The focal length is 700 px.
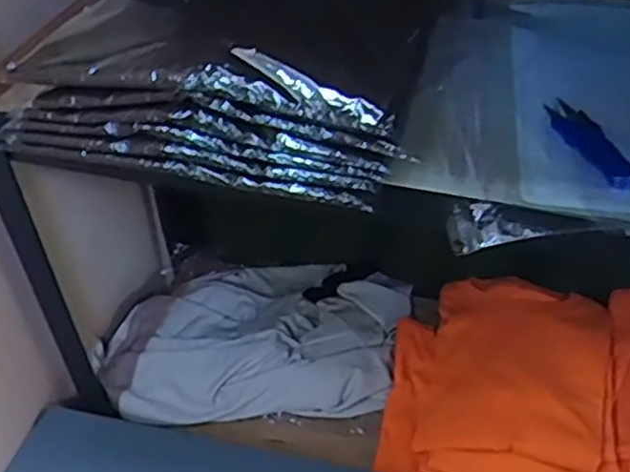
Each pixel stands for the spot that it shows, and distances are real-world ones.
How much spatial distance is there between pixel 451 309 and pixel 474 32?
43.8 centimetres

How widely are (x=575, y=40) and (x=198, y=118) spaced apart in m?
0.360

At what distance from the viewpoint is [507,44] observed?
0.607 meters

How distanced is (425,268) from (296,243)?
198 mm

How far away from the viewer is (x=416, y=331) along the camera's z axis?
0.919 metres

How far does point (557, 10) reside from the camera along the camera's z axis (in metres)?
0.656

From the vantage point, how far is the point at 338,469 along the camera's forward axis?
769 millimetres

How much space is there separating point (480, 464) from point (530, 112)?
1.377ft

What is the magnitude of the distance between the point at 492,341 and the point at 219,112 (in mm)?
531

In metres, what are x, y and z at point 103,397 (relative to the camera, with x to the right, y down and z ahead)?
(-0.251, 0.192, 0.839)

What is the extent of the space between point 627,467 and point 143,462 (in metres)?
0.528

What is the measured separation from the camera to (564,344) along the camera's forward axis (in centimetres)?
82.0

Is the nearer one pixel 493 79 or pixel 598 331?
pixel 493 79

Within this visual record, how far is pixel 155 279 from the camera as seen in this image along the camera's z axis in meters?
1.088

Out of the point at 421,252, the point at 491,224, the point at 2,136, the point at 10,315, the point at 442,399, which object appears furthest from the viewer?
the point at 421,252

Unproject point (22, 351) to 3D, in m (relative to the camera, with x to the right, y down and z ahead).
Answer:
(-0.301, 0.119, 0.728)

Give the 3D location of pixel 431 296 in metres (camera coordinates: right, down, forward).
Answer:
(0.181, 0.093, 1.085)

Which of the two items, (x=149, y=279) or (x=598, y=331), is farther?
(x=149, y=279)

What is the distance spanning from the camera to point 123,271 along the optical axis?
1074mm

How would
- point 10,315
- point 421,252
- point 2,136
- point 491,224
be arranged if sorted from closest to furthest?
point 491,224 < point 2,136 < point 10,315 < point 421,252

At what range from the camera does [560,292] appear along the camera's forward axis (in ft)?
2.945

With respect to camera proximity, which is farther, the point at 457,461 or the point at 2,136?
the point at 457,461

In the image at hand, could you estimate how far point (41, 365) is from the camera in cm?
75.6
